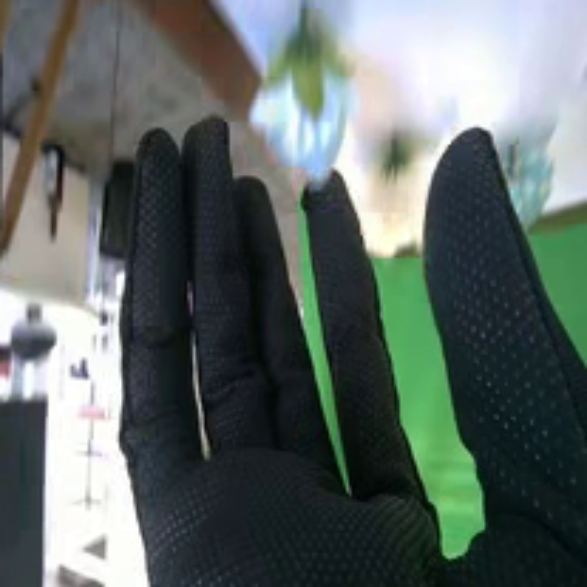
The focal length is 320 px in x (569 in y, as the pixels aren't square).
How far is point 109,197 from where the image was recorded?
194.5 centimetres

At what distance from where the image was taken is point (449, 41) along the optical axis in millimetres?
155

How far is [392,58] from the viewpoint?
0.532 feet

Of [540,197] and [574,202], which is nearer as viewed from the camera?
[540,197]

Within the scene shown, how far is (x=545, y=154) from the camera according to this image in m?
0.210

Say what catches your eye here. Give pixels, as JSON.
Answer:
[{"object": "light blue flower", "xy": [302, 120]}]

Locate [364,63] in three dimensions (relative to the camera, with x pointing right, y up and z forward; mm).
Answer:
(36, 66, 165)

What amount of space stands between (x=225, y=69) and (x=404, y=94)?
0.320 ft

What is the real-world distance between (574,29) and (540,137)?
63 mm

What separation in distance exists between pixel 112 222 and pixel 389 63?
2150 millimetres

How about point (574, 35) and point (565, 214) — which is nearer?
point (574, 35)

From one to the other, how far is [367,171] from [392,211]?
24 mm

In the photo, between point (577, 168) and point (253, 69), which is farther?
point (577, 168)

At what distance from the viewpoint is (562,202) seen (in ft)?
0.913

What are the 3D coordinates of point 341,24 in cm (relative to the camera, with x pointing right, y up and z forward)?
(2.2, 7.0, 14.9)

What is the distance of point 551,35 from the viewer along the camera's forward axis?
0.490 ft

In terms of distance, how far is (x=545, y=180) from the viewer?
200mm

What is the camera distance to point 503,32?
15.0cm
